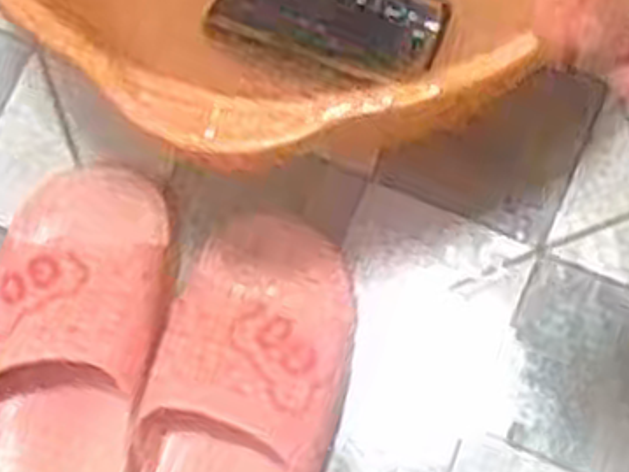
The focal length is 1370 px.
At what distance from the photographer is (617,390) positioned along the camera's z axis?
0.73 metres

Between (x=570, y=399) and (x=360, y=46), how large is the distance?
22.5cm

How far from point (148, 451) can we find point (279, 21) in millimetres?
241

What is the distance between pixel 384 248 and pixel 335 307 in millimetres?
47

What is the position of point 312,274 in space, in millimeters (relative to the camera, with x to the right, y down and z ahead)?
(-1, 21, 752)

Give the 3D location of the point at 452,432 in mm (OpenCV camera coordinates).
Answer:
(75, 106, 738)

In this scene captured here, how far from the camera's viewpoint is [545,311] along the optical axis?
74.9 centimetres

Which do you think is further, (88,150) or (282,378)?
(88,150)

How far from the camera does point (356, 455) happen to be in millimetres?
735

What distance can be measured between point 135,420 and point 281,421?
0.241 ft

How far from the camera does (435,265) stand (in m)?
0.76

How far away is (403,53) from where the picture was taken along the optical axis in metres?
0.75

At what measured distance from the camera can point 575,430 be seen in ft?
2.40

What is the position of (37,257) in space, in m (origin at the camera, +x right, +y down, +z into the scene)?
(-0.145, 0.011, 0.741)

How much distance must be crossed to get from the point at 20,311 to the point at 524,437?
0.27 meters

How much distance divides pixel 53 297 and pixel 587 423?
0.29 metres

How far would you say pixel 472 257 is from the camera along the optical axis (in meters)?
0.76

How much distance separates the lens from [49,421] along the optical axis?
72.8 cm

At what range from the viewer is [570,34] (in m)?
0.35
